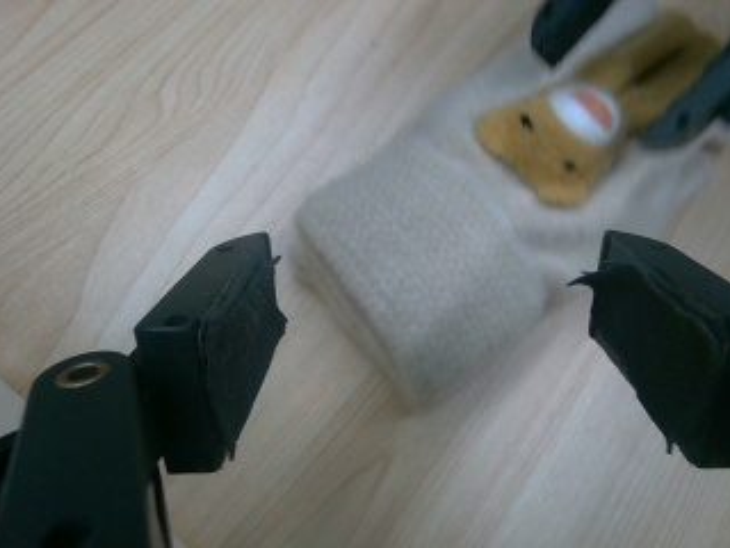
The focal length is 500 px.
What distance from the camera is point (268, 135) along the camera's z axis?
20.2 cm

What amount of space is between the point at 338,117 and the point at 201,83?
2.30 inches

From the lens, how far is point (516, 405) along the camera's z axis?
16.9cm

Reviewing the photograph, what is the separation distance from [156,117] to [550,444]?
194 mm

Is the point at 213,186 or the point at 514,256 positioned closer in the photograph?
the point at 514,256

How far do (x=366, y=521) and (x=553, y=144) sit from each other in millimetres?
130

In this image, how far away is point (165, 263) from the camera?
0.599 feet

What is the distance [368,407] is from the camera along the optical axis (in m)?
0.168

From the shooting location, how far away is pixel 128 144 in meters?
0.199

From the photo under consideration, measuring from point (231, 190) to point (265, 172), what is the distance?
1.5 cm

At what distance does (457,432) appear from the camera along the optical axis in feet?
0.544

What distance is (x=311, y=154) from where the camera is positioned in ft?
0.658

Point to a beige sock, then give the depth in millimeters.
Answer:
[436, 268], 144 millimeters

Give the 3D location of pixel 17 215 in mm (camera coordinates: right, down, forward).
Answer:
(-125, -21, 187)

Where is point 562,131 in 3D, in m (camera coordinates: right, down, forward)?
(0.058, -0.042, 0.142)

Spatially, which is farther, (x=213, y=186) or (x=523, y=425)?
(x=213, y=186)

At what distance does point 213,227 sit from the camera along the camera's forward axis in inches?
7.41

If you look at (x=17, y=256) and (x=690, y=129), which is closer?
(x=690, y=129)
